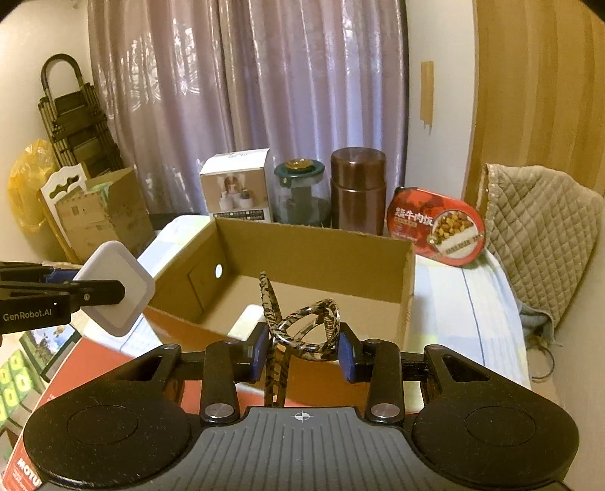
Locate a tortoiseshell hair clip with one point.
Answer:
(303,329)

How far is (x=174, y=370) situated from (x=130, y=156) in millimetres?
2002

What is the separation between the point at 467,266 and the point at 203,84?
4.807 feet

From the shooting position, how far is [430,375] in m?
0.076

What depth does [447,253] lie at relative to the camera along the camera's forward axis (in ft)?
1.658

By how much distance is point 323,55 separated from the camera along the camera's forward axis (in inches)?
41.60

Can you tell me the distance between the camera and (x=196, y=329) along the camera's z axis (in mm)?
290

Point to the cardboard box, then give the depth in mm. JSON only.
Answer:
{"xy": [314, 246], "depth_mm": 437}

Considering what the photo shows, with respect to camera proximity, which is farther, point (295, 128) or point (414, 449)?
point (295, 128)

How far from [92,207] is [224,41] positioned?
3.228ft

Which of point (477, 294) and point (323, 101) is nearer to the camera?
point (477, 294)

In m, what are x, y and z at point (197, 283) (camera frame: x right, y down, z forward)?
(-0.173, 0.037, 0.444)

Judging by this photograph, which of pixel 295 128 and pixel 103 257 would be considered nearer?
pixel 103 257

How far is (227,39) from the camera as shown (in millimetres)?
1000

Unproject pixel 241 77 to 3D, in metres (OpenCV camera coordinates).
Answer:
(-0.294, -0.885, 1.133)

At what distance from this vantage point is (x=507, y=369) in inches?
12.59

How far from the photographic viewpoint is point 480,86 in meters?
0.404

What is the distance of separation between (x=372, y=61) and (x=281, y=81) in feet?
1.495

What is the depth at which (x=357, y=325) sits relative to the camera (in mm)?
430
